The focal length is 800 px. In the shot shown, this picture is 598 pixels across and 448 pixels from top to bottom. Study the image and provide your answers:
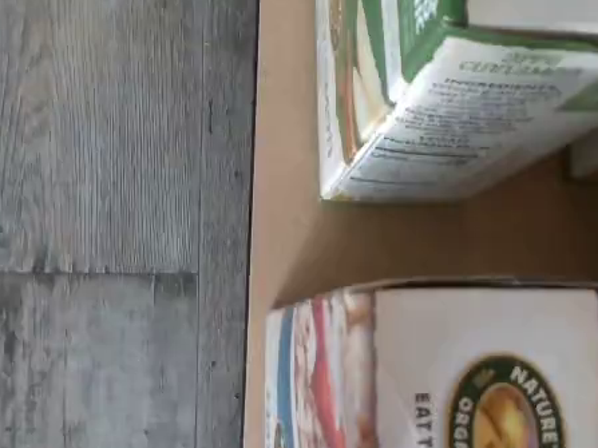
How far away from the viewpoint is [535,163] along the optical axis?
1.176 ft

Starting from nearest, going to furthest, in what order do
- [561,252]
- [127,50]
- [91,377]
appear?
1. [561,252]
2. [91,377]
3. [127,50]

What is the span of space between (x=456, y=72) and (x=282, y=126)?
0.612 ft

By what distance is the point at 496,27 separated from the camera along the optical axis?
15.2cm

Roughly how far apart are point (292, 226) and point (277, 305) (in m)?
0.035

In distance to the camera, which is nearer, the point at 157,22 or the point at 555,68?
the point at 555,68

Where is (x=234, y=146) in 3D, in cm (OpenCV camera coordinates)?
(-3.4, -4.1, 43.2)

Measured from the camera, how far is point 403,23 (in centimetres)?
18.0

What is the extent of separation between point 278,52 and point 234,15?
97 mm

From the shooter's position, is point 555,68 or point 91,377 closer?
point 555,68

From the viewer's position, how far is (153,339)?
41.5 centimetres

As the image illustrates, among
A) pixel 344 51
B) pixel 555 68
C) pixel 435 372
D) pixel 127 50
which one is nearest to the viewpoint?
pixel 435 372

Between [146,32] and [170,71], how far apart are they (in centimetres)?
2.5

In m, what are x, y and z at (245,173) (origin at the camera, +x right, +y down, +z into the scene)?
(-0.028, -0.027, 0.431)

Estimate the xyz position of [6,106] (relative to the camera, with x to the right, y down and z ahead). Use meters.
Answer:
(-0.153, -0.061, 0.430)

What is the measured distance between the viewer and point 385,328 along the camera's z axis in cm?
14.2

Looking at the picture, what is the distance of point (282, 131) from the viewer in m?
0.353

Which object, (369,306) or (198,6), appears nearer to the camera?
(369,306)

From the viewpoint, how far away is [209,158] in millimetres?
431

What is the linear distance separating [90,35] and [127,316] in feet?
0.495

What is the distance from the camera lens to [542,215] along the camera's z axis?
35.4 cm

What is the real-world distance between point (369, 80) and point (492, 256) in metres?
0.153

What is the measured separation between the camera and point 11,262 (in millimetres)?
417
